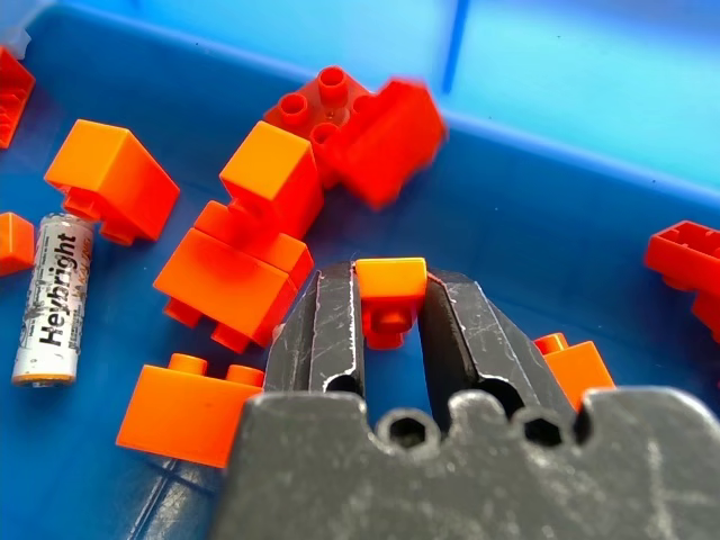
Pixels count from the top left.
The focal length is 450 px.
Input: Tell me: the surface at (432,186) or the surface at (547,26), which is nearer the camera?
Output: The surface at (547,26).
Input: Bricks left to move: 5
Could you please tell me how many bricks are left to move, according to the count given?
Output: There are 5 bricks left to move.
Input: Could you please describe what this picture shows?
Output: It shows a scratched dark gripper with a small orange brick between its jaws, surrounded by other red and orange bricks and a white battery labelled Heybright on a blue plastic surface.
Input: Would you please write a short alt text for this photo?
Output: A dark gripper among red and orange toy bricks and a battery in a blue plastic container.
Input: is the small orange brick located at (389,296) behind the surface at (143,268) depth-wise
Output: No.
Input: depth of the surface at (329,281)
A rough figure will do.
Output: 91mm.
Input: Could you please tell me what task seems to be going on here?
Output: A gripper seems to be picking up toy bricks from a blue container.
